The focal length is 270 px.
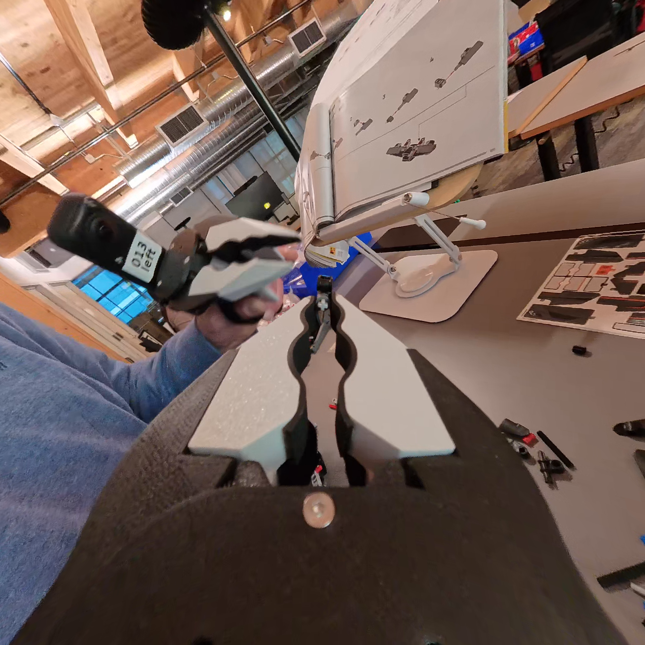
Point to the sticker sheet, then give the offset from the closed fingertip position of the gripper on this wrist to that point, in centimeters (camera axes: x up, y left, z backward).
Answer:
(600, 286), offset (2.4, -30.2, -14.2)

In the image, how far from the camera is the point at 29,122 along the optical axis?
309.8 cm

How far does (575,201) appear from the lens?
41.4 cm

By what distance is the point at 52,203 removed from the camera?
3967mm

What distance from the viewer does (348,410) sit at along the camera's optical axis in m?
0.07

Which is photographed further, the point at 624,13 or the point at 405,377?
the point at 624,13

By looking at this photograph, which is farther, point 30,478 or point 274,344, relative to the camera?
point 30,478

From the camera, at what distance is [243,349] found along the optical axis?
94mm

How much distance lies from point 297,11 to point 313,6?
1.001 ft

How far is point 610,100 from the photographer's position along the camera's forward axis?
1.09 metres

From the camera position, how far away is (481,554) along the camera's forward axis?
0.04 m

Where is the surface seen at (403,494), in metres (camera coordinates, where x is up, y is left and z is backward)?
(-0.033, -0.015, -0.052)

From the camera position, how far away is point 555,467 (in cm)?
21.1

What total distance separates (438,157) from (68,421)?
45.8 centimetres

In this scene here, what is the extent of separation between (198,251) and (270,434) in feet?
0.73

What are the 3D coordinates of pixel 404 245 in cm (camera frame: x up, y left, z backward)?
(18.7, -19.8, -65.6)

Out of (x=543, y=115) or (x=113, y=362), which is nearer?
(x=113, y=362)

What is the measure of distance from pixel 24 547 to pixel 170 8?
1.39 metres
